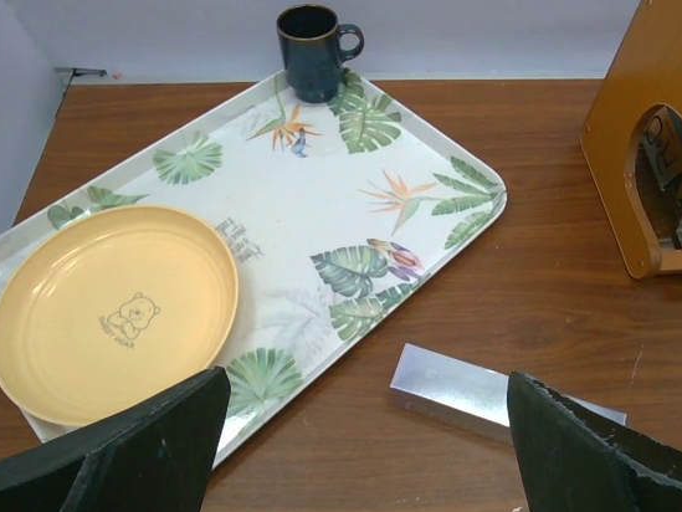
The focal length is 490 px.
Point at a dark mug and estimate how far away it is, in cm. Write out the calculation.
Position in the image: (308, 30)
Edge pixels: (277, 32), (342, 70)
Apparent span = √((342 − 277)² + (70 − 32)²) = 75 px
Physical span ≈ 7.8 cm
Distance = focal length × physical span ÷ apparent span = 490 × 7.8 ÷ 75 = 51.0 cm
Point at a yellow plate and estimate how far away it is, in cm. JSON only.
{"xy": [118, 310], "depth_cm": 41.4}
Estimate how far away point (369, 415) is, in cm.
38.7
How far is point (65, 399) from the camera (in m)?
0.372
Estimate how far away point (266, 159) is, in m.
0.503
